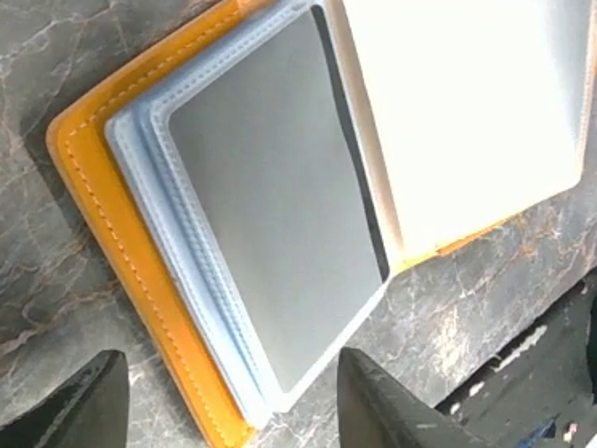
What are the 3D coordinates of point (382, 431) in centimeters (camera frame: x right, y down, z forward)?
(1.2, 3.0, 9.8)

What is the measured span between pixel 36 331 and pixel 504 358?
23.2 centimetres

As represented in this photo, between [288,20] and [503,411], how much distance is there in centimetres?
23.2

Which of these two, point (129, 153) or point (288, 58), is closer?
point (129, 153)

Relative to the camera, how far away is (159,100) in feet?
0.451

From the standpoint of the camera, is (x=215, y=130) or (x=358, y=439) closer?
(x=358, y=439)

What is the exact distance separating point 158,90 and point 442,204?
99mm

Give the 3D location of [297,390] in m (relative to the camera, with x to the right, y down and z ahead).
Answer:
(0.000, 0.045, 0.186)

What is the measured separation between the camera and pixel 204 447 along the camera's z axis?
185mm

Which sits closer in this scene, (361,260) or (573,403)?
(361,260)

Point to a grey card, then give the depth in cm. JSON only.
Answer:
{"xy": [270, 198], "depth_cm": 16.7}

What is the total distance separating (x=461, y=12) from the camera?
0.181 meters

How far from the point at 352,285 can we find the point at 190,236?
63mm

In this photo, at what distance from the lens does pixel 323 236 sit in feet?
0.604

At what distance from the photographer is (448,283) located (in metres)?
0.263

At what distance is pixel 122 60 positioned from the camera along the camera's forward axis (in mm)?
144

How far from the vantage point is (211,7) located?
158 millimetres

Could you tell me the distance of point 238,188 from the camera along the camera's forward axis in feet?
0.519
